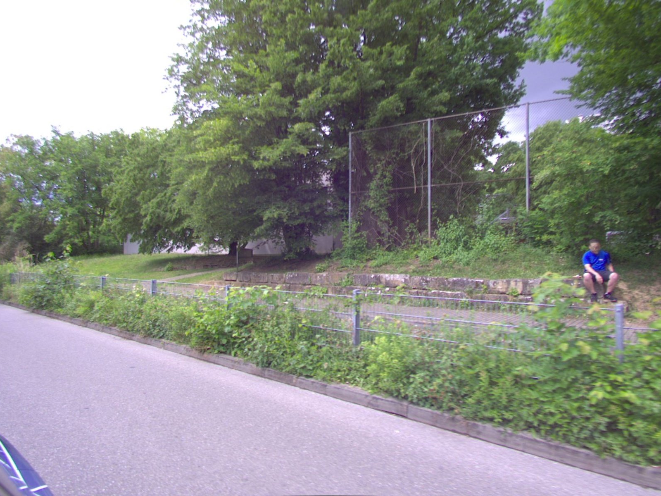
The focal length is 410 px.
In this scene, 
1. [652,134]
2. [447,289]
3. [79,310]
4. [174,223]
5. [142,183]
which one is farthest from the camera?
[142,183]

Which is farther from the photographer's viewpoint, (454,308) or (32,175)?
(32,175)

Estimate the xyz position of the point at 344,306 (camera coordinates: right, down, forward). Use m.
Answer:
(0.38, 1.55, 11.40)

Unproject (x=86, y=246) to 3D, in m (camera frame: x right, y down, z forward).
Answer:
(-29.19, -0.19, 49.55)

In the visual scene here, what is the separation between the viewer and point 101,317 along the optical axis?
28.0 ft

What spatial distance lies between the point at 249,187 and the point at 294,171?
8.05 ft

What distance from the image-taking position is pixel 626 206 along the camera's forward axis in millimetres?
8803

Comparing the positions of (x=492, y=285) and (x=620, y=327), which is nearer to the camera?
(x=620, y=327)

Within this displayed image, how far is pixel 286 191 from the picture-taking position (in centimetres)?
1470

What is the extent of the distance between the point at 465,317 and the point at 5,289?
15776 millimetres

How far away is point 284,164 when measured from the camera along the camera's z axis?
14267mm

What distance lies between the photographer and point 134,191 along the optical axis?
30216 mm

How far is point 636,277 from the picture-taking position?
8855 millimetres

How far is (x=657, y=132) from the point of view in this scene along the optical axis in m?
7.95

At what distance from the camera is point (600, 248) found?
837cm

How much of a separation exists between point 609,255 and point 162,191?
26.0 m

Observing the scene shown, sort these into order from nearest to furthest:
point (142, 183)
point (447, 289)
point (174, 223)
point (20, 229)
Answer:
point (447, 289) < point (174, 223) < point (142, 183) < point (20, 229)

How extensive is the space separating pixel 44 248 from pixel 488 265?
55.8 metres

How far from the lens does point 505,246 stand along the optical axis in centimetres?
1131

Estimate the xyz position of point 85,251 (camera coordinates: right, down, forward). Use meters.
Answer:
(-29.13, 0.40, 49.19)

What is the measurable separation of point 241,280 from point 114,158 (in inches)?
1573

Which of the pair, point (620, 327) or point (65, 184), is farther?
point (65, 184)

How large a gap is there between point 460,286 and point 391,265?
296 cm
